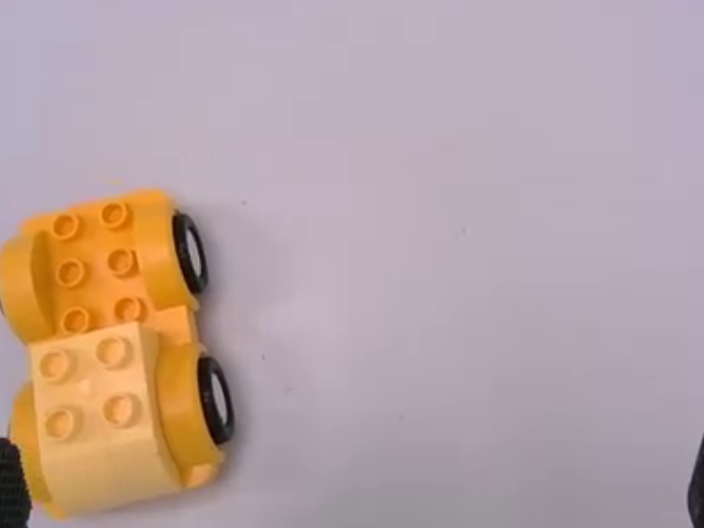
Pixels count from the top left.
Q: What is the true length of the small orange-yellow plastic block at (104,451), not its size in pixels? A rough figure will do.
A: 2 inches
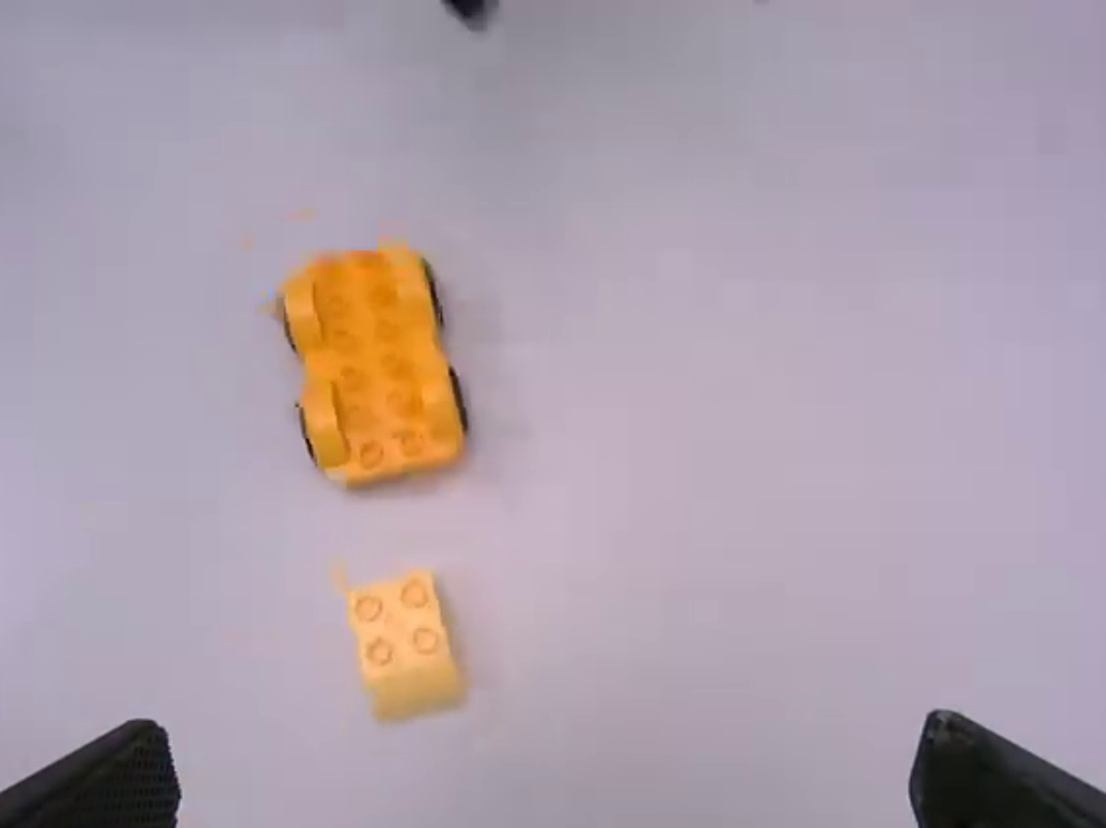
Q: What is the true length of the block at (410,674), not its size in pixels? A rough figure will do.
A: 2 inches
